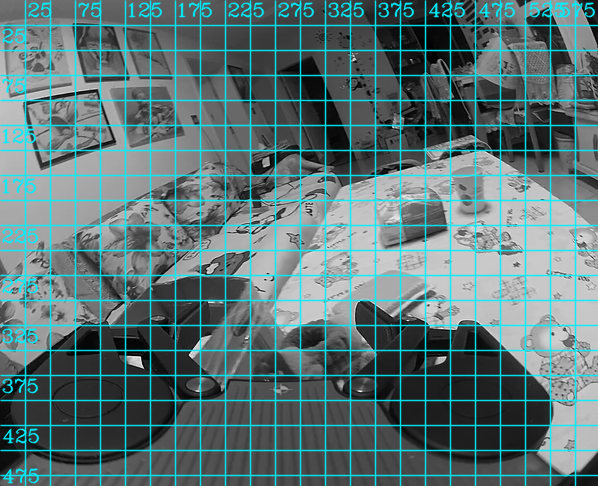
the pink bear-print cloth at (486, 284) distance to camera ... 235 millimeters
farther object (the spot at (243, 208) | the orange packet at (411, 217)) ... The spot at (243, 208)
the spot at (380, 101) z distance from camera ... 3000 millimeters
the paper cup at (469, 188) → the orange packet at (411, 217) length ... 115 millimeters
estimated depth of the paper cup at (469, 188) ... 353 millimeters
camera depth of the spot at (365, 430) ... 43 millimeters
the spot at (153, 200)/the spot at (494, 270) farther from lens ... The spot at (153, 200)
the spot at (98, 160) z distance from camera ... 1080 millimeters
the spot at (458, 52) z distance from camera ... 2541 millimeters
